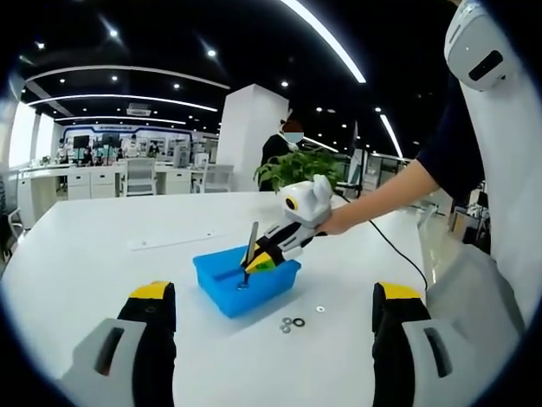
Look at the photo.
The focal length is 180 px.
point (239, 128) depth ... 3368 millimeters
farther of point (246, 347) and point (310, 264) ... point (310, 264)
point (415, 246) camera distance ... 604 millimeters
